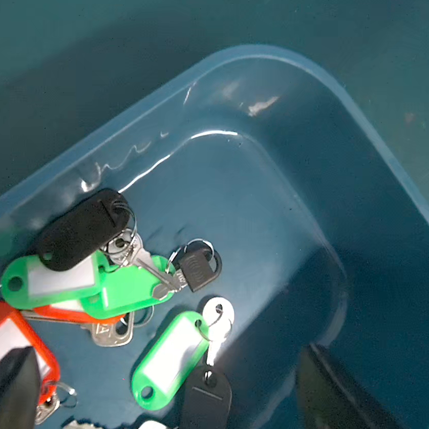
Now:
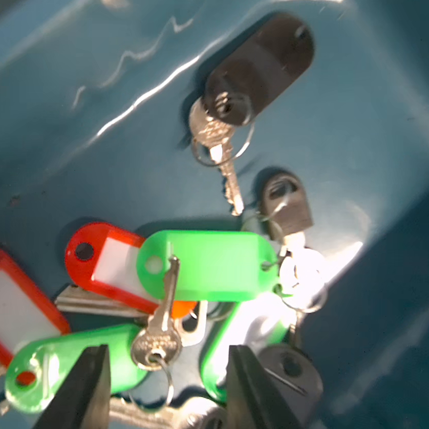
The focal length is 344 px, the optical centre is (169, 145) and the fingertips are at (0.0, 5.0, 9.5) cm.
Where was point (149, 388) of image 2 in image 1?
[114, 416]
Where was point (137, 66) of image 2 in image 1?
[112, 176]
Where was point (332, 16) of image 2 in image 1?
[235, 144]
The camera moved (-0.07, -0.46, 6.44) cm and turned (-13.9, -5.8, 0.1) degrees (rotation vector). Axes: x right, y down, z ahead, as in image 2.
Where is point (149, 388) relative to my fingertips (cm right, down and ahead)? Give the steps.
In image 1: (114, 416)
Lens distortion: small
Corrected for the turn = (114, 416) rotated by (13.9, 5.8, -0.1) degrees = (155, 299)
Shift in y = 299 - 388 = -89 px
Pixels from centre = 299 - 145 = 154 px
Depth = (focal length × move down - pixels from centre × move ahead) / shift = (344 × (-0.46) - 154 × 6.44) / (-89) = (-158.24 - 991.76) / (-89) = -1150 / (-89) = 12.9 cm
Right of the camera ≈ -0.7 cm
Down from the camera ≈ 8.5 cm
From the fingertips = (right, down, depth) - fingertips = (-0.7, 8.5, 12.9) - (0.0, 5.0, 9.5) = (-0.7, 3.5, 3.4) cm
Between the fingers? no
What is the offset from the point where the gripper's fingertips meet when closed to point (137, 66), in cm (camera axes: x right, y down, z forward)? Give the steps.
In image 1: (112, 176)
Lens distortion: small, but non-square pixels can throw off triangulation
Depth by eye ≈ 10.9 cm
Right of the camera ≈ -1.0 cm
Down from the camera ≈ -2.3 cm
From the fingertips = (right, down, depth) - fingertips = (-1.0, -2.3, 10.9) - (0.0, 5.0, 9.5) = (-1.0, -7.3, 1.4) cm
Between the fingers? no
